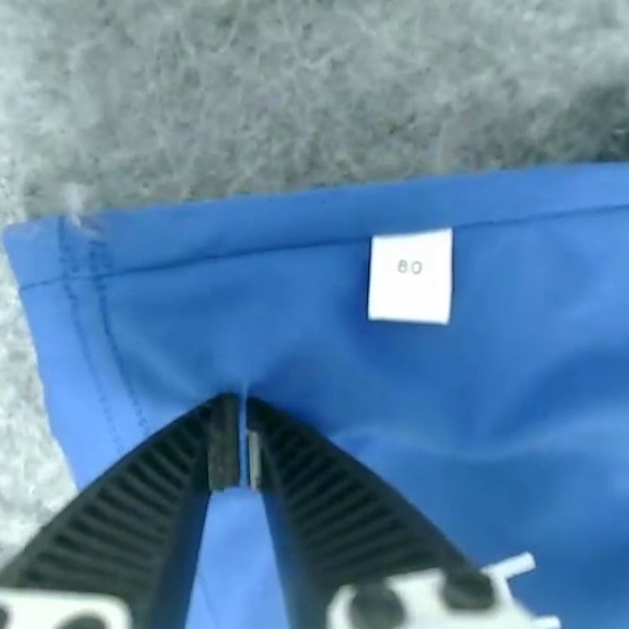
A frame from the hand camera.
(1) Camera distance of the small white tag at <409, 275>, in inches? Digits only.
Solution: 4.3
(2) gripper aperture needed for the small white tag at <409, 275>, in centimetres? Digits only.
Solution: 1.5
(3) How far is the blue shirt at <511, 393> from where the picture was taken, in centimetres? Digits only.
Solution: 11.8
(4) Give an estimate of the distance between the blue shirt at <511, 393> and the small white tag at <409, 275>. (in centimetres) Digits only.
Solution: 3.3
